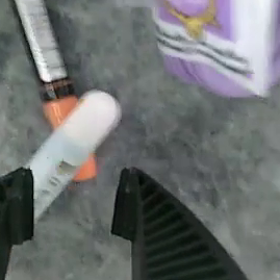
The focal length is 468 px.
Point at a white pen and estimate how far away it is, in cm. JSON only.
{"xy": [69, 140], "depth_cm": 13.3}
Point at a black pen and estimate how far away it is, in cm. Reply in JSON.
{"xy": [22, 14], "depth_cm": 14.3}
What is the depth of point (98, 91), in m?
0.15
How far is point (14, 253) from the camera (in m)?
0.15
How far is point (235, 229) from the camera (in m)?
0.14
